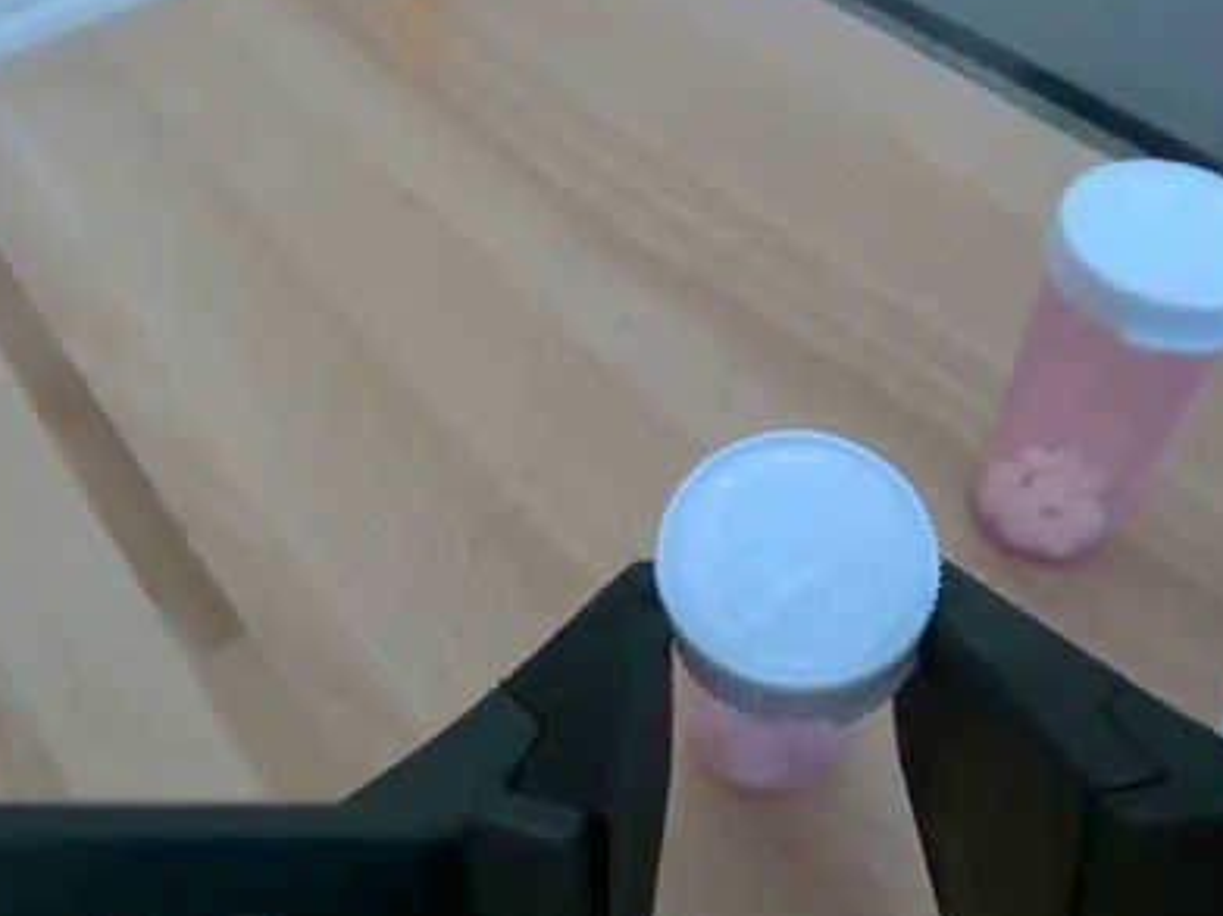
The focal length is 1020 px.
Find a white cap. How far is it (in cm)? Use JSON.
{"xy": [799, 548], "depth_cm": 9.7}
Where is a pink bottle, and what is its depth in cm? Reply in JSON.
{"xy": [1168, 251], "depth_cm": 12.2}
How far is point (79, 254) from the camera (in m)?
0.213
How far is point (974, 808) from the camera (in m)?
0.080
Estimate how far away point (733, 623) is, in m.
0.093
